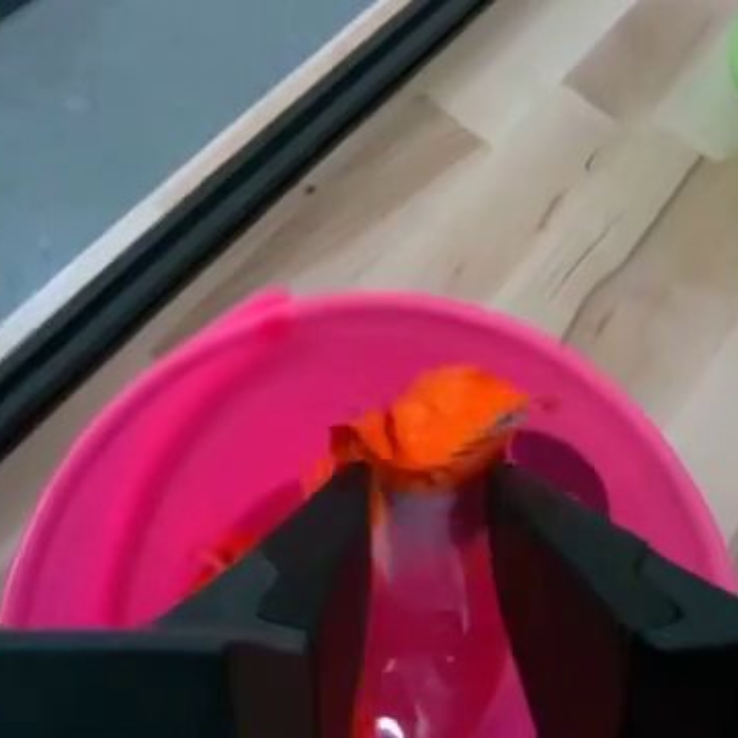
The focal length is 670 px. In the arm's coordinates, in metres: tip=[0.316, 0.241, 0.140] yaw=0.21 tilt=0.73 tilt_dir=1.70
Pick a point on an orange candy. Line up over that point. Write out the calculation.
Orange candy: pixel (431, 427)
Spot straight below the gripper: (431, 490)
Offset right in the image ≈ -0.001 m
Offset up in the image ≈ 0.008 m
Image right, in the arm's axes = (cos(yaw), sin(yaw)) = (cos(0.21), sin(0.21)) = (0.978, 0.208)
Image up, in the arm's axes = (-sin(yaw), cos(yaw)) = (-0.208, 0.978)
Move = offset right · image right + offset up · image up = -0.001 · (0.978, 0.208) + 0.008 · (-0.208, 0.978) = (-0.003, 0.008) m
Target = tip + move = (0.316, 0.241) + (-0.003, 0.008) = (0.313, 0.249) m
Length of the move = √((-0.003)² + 0.008²) = 0.009 m
Already lined up (within 0.02 m)? 0.009 < 0.02, so yes
